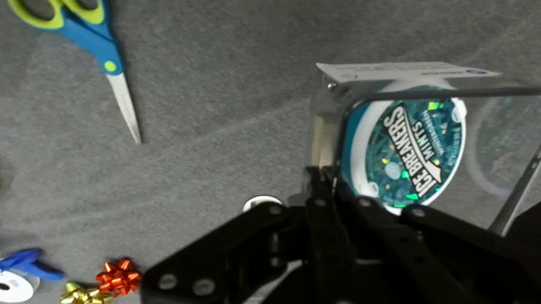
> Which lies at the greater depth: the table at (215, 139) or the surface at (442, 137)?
The table at (215, 139)
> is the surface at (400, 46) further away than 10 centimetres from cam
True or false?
True
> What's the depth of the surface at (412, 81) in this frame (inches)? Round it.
Approximately 6 inches
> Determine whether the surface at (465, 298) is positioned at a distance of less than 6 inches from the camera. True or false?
True
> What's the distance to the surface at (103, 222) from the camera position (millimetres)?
Approximately 427 millimetres
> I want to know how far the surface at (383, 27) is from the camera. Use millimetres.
Approximately 301 millimetres
